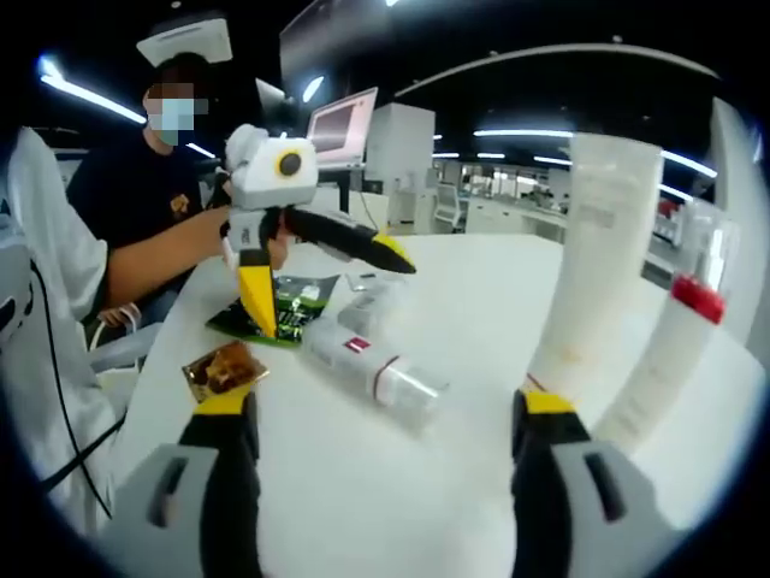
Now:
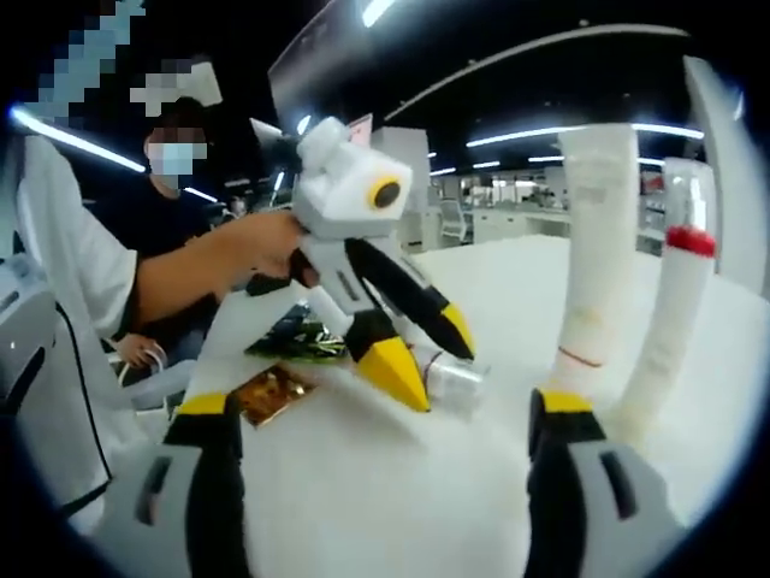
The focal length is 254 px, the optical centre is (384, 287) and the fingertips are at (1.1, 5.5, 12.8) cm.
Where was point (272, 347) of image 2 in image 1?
[233, 321]
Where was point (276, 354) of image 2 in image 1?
[236, 330]
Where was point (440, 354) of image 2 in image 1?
[397, 359]
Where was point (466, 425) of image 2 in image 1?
[414, 441]
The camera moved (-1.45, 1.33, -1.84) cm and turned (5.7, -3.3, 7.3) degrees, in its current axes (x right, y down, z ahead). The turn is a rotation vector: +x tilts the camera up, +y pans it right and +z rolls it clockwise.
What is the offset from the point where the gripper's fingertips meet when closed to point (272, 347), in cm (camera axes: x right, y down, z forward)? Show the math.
Match in image 1: (233, 321)
Lens distortion: too large to triangulate
Depth ≈ 25.4 cm
Right of the camera ≈ -12.3 cm
Down from the camera ≈ 6.6 cm
Offset = (right, down, depth) - fingertips = (-12.3, 6.6, 25.4) - (1.1, 5.5, 12.8) = (-13.4, 1.1, 12.6) cm
Would the fingertips close on that exact spot? no
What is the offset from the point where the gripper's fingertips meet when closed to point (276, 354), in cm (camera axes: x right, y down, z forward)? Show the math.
Match in image 1: (236, 330)
Lens distortion: too large to triangulate
Depth ≈ 24.0 cm
Right of the camera ≈ -11.2 cm
Down from the camera ≈ 7.0 cm
Offset = (right, down, depth) - fingertips = (-11.2, 7.0, 24.0) - (1.1, 5.5, 12.8) = (-12.3, 1.5, 11.2) cm
Would the fingertips close on that exact spot? no
